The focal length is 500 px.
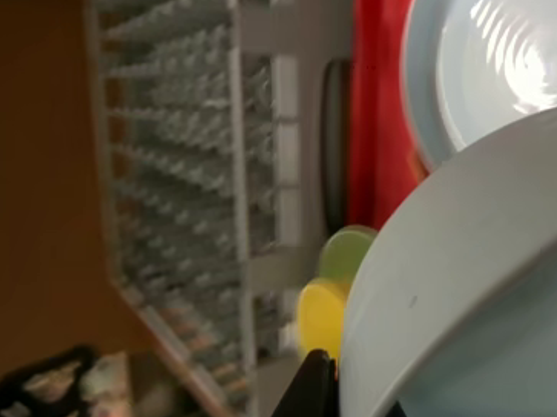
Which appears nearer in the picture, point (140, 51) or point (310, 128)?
point (310, 128)

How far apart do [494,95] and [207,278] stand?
432 millimetres

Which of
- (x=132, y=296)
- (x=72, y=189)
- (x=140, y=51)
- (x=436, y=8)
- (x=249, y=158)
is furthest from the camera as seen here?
(x=72, y=189)

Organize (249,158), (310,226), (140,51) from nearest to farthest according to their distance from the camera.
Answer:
(249,158) → (310,226) → (140,51)

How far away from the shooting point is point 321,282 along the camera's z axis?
1.074 feet

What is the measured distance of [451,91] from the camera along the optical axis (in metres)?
0.307

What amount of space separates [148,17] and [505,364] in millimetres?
540

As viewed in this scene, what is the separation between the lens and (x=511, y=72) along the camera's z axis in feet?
0.880

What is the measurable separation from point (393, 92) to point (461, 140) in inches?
2.94

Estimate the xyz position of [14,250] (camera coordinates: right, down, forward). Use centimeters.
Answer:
(-40.8, 6.5, 83.3)

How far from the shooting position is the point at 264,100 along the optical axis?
0.376m

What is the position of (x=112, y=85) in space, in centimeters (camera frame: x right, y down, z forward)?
(-23.1, -17.5, 72.8)

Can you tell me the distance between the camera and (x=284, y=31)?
36.6 centimetres

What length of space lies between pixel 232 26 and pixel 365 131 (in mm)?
125

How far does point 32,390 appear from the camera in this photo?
453mm

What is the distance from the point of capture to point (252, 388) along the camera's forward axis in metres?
0.418

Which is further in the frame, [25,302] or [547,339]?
[25,302]

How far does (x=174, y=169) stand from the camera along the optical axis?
2.222 feet

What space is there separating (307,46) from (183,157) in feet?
1.061

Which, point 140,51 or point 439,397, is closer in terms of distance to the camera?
point 439,397

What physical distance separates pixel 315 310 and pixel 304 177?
0.111 metres

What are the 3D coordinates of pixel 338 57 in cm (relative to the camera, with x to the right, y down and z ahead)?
(4.8, -12.0, 38.9)

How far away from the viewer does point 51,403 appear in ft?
1.487
